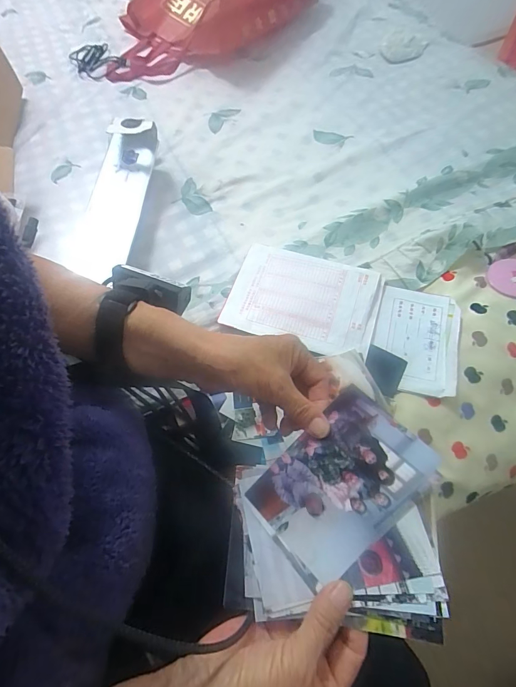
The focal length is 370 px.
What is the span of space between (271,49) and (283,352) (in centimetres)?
83.4

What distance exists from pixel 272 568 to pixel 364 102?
0.79 meters

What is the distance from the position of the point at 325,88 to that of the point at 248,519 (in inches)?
31.62

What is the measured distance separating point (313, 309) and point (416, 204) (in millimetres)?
273

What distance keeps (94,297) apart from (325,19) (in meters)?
1.00

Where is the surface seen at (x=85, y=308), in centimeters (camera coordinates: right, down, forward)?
(-13.8, -2.8, 29.5)

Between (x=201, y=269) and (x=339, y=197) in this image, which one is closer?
(x=201, y=269)

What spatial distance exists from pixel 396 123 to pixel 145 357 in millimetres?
664

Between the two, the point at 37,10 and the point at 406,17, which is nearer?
the point at 406,17

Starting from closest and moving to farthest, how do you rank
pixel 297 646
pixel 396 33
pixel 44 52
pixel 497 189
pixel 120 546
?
pixel 297 646, pixel 120 546, pixel 497 189, pixel 396 33, pixel 44 52

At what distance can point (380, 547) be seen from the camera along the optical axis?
0.26 meters

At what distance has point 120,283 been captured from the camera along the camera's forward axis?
319 mm

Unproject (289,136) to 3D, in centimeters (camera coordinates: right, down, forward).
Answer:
(5.8, -38.1, 68.2)

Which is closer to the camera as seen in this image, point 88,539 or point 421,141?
point 88,539

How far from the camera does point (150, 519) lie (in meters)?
0.29

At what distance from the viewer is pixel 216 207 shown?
60.4 centimetres

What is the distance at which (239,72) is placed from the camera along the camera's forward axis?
0.79 m

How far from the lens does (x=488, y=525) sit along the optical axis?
89.5 cm

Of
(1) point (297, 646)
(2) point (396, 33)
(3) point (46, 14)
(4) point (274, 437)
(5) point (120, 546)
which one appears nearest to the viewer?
(1) point (297, 646)

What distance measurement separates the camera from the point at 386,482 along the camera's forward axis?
278 millimetres

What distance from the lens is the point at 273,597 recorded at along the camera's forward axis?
0.27m

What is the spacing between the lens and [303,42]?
836 millimetres

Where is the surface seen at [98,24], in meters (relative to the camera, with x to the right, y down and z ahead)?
(-0.408, -0.813, 0.944)
